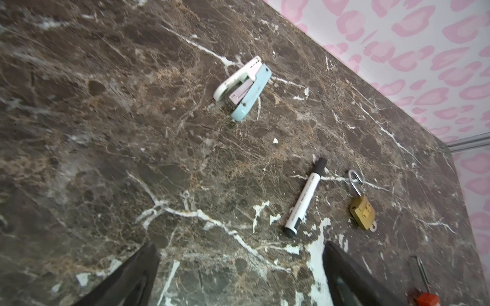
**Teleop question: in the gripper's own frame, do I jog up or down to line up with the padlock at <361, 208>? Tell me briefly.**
Move the gripper down.

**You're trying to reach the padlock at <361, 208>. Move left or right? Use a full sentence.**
Compared with the jaws, the padlock at <361, 208> is off to the right.

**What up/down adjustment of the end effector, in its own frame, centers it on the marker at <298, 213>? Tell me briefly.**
You'd move 0.092 m down.

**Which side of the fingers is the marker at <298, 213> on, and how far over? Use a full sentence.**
For the fingers to line up with the marker, the hand should shift 0.088 m right.

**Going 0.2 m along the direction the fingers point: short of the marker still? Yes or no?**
No

